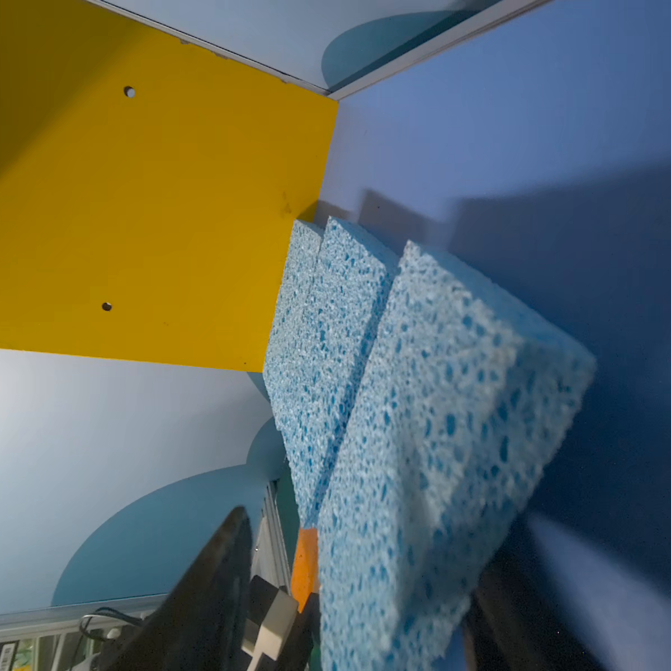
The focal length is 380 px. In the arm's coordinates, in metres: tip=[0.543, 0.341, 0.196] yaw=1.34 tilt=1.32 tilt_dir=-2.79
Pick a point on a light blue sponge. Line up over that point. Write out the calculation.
Light blue sponge: pixel (305, 241)
Spot straight below the gripper: (368, 524)
Offset right in the image ≈ -0.092 m
Offset up in the image ≈ 0.149 m
Image right, in the arm's axes = (cos(yaw), sin(yaw)) = (cos(1.34), sin(1.34)) = (0.229, 0.973)
Image up, in the arm's axes = (-sin(yaw), cos(yaw)) = (-0.973, 0.229)
Move = offset right × image right + offset up × image up = -0.092 × (0.229, 0.973) + 0.149 × (-0.973, 0.229) = (-0.166, -0.055) m
Target = tip + move = (0.543, 0.341) + (-0.166, -0.055) = (0.377, 0.286) m
Distance to move = √((-0.166)² + (-0.055)²) = 0.175 m
Lined up to begin with (within 0.02 m)? 0.175 ≥ 0.02, so no
